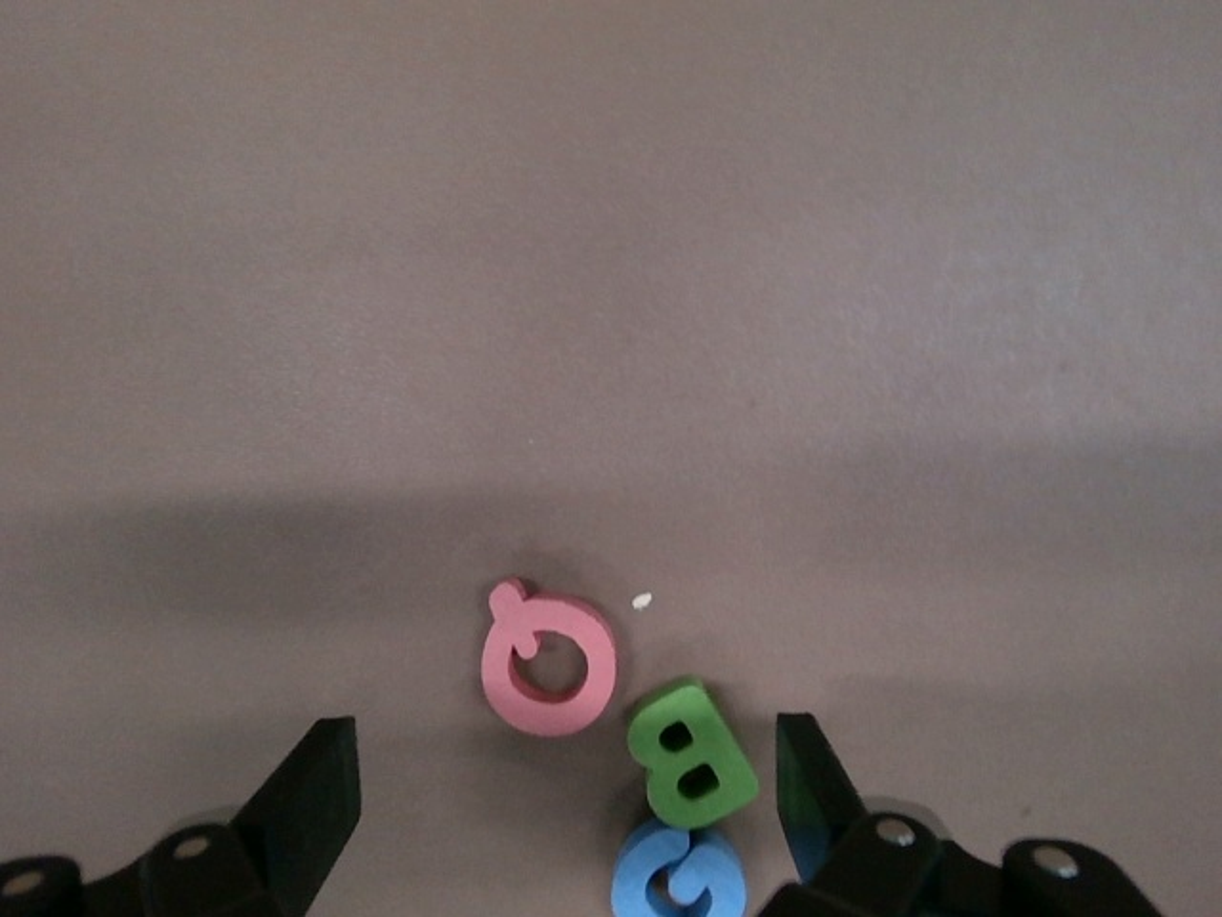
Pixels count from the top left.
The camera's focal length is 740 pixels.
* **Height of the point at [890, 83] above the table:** 0 cm.
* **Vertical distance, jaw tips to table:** 2 cm.
